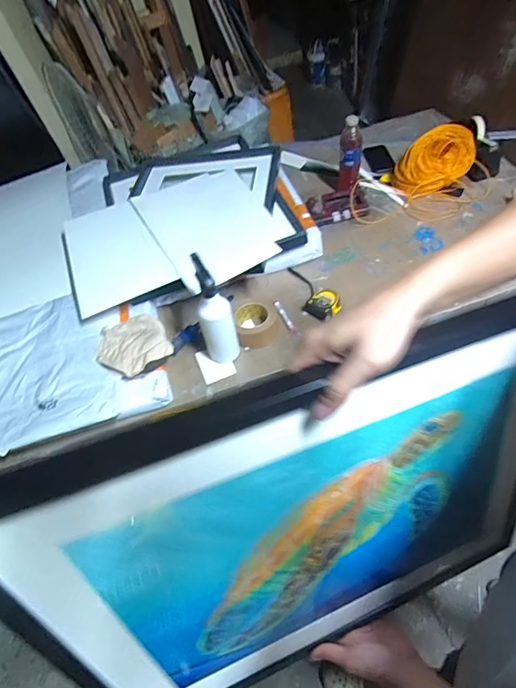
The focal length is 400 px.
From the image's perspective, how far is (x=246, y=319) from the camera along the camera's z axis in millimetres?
968

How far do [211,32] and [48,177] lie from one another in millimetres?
1542

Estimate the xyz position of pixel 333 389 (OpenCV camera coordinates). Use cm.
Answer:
(5.9, 3.7, 29.5)

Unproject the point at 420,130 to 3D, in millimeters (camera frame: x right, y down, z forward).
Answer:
(575, -720, 1447)

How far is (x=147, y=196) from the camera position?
121.3cm

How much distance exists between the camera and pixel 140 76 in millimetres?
1970

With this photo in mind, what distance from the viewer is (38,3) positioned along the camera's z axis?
5.902ft

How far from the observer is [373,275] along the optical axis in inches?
41.39

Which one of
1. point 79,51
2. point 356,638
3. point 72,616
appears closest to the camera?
point 72,616

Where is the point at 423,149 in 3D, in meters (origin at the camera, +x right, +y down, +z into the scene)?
(0.481, -0.538, 1.181)

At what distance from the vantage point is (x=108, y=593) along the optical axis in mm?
335

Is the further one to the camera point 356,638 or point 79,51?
point 79,51

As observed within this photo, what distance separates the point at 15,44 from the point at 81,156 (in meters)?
0.344

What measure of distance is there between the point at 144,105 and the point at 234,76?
0.545m

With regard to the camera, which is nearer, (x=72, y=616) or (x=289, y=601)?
(x=72, y=616)

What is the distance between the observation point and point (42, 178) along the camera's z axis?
4.815 feet

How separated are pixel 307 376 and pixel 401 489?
19.1cm

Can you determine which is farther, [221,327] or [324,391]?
[221,327]

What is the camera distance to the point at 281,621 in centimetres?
44.1

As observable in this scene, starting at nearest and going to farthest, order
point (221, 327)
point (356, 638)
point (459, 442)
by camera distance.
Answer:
point (459, 442)
point (356, 638)
point (221, 327)

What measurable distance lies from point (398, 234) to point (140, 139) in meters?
1.361

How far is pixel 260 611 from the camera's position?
0.418 metres

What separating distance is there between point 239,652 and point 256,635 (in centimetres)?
3.1
